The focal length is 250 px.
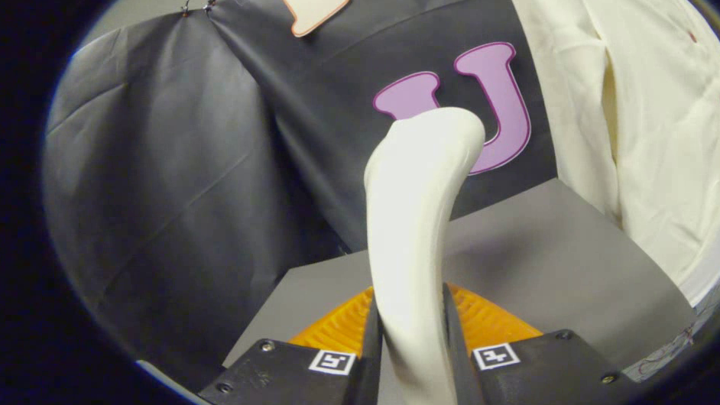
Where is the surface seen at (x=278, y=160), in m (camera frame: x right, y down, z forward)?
(-0.188, -0.105, 0.541)

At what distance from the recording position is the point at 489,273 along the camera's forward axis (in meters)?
0.220

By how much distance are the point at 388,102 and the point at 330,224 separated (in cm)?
35.0

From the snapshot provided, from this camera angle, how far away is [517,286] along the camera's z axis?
0.183m

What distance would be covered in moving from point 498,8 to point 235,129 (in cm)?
63.9

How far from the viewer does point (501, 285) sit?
7.75 inches

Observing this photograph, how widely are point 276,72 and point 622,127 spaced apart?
0.618 m

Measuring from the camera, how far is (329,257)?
2.003 feet

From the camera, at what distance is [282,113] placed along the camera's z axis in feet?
1.703

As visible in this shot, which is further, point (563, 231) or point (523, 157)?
point (523, 157)

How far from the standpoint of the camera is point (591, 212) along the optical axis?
188 mm

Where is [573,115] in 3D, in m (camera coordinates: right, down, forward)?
(0.199, -0.095, 0.159)

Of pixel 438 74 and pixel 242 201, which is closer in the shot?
pixel 438 74

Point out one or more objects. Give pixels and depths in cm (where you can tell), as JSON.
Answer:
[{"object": "garment steamer", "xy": [417, 220]}, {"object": "cream button-up shirt", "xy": [637, 98]}, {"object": "grey tabletop", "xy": [553, 258], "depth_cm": 18.1}]

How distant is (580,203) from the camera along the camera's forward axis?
0.211m

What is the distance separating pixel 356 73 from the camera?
1.486ft

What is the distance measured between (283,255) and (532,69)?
70.5 cm
